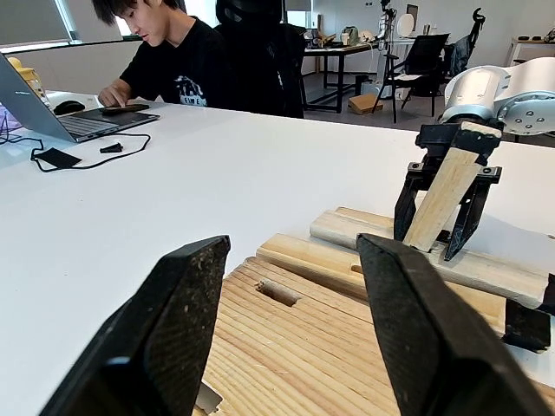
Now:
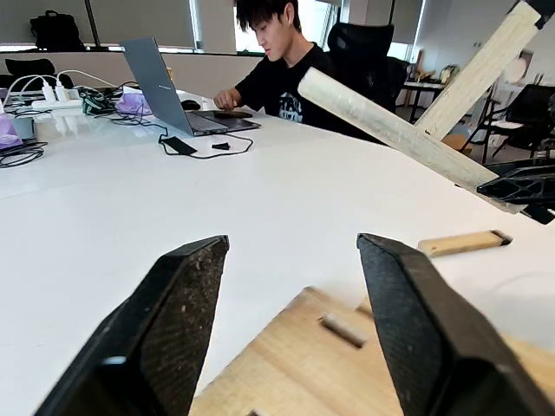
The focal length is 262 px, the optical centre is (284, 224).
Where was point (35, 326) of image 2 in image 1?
out of view
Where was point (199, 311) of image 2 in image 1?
on the gripper
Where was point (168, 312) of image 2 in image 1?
on the gripper
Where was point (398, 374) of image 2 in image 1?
on the gripper
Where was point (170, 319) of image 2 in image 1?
on the gripper
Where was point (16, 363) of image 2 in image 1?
out of view
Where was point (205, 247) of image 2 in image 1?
on the gripper
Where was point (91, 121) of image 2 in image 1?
out of view
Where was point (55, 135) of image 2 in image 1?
out of view
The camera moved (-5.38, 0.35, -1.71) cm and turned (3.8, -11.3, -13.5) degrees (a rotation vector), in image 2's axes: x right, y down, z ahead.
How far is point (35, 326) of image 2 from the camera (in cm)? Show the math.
Match in image 1: out of view, so can't triangulate
Estimated depth: about 21.9 cm
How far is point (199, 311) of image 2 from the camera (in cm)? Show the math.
Match in image 1: it moves with the camera, so can't triangulate
Estimated depth: about 7.4 cm
